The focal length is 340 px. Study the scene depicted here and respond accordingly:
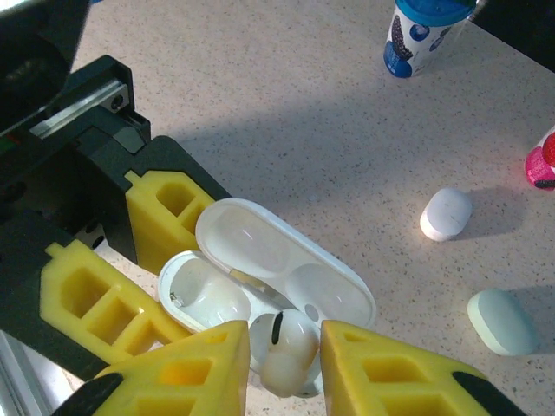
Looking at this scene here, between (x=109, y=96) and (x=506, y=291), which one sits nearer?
(x=109, y=96)

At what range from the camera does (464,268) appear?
0.345m

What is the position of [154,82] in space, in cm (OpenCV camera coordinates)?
(-16.2, -16.9, 44.2)

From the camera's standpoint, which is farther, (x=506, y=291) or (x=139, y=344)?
(x=506, y=291)

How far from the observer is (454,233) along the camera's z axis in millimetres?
335

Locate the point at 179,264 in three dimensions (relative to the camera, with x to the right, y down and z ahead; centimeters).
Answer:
(-2.9, 1.5, 9.8)

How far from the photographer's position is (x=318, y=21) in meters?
0.516

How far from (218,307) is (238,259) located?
0.016m

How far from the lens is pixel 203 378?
7.2 cm

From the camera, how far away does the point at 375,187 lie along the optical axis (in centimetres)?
38.4

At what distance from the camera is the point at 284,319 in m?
0.100

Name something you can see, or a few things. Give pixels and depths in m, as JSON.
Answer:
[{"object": "open charging case", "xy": [261, 261], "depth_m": 0.099}, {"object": "table", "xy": [303, 104], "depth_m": 0.437}, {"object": "earbud", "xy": [286, 351], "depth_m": 0.097}]

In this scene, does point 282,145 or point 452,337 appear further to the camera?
point 282,145

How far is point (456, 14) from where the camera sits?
14.94 inches

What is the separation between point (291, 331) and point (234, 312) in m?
0.018

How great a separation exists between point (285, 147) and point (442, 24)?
22.5cm

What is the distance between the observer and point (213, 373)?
64 millimetres

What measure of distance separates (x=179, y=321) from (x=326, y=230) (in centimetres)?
27.3
